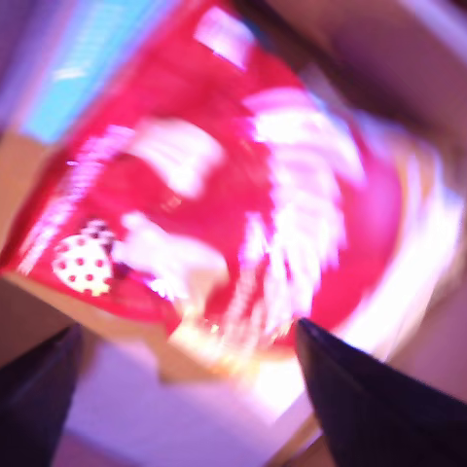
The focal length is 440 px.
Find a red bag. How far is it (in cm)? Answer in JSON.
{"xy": [206, 201], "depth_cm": 14.4}
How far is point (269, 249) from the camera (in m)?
0.148
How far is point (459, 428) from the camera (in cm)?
6.7
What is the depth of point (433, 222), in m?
0.172
